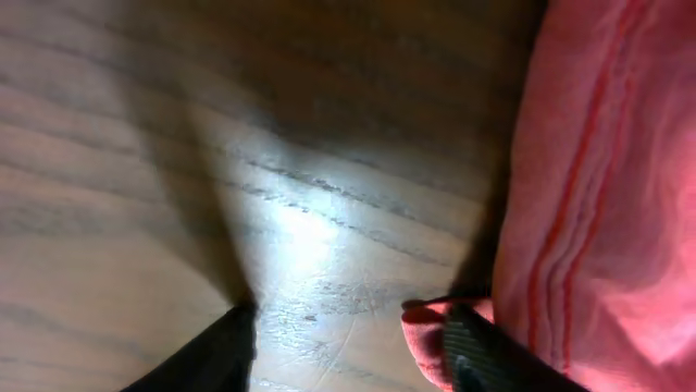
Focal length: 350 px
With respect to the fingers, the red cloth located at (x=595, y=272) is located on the right.
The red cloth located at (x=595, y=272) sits 2.9 in from the camera.
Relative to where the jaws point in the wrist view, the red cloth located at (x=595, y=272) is 1.0 in up.
